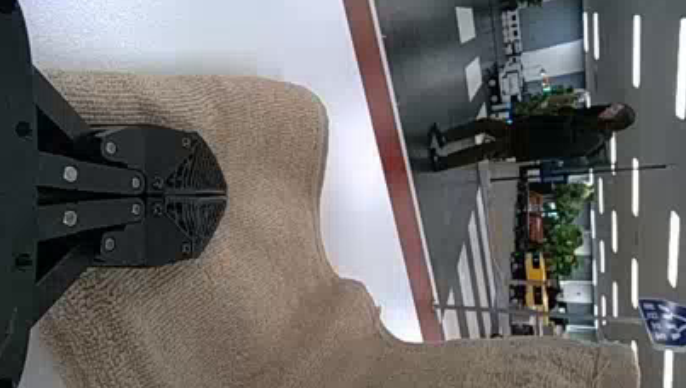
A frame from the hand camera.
[request] how far apart the surface at x=426, y=157 and the surface at x=423, y=162
No need to be exact.
[reply] 0.1 metres
[request] If you stretched a string from the surface at x=445, y=232 straight to the surface at x=424, y=157, how long would it be? No need to be exact.
[reply] 0.9 metres
[request] Which is nearer to us in this shot, the surface at x=400, y=17 or the surface at x=445, y=232?
[reply] the surface at x=400, y=17
[request] I'd like the distance from the camera to the surface at x=426, y=157. No need to be exact.
[reply] 3.3 metres
[request] What depth would a depth sensor at the camera report for the surface at x=423, y=162? No need to be exact.
[reply] 3.2 metres
[request] Could you tell me how far apart the surface at x=434, y=126 and the surface at x=400, y=17 really are? No need to be exact.
[reply] 1.0 metres
[request] Quick one: the surface at x=434, y=126 nearer the lens than the surface at x=407, y=189? Reply YES or NO.
[reply] NO
